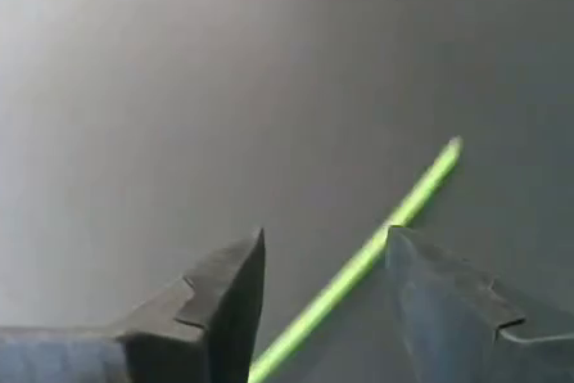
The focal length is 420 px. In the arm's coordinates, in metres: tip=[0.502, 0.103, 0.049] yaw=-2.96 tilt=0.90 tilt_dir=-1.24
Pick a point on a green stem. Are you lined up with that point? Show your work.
Green stem: pixel (361, 267)
Spot straight below the gripper: (347, 300)
Offset right in the image ≈ 0.006 m
Offset up in the image ≈ 0.011 m
Image right, in the arm's axes = (cos(yaw), sin(yaw)) = (cos(-2.96), sin(-2.96)) = (-0.984, -0.181)
Image up, in the arm's axes = (-sin(yaw), cos(yaw)) = (0.181, -0.984)
Move = offset right * image right + offset up * image up = 0.006 * (-0.984, -0.181) + 0.011 * (0.181, -0.984) = (-0.004, -0.012) m
Goal = tip + move = (0.502, 0.103) + (-0.004, -0.012) = (0.498, 0.091) m
Length of the move = sqrt((-0.004)^2 + (-0.012)^2) = 0.013 m
Lined up (within 0.02 m)? 0.013 < 0.02, so yes
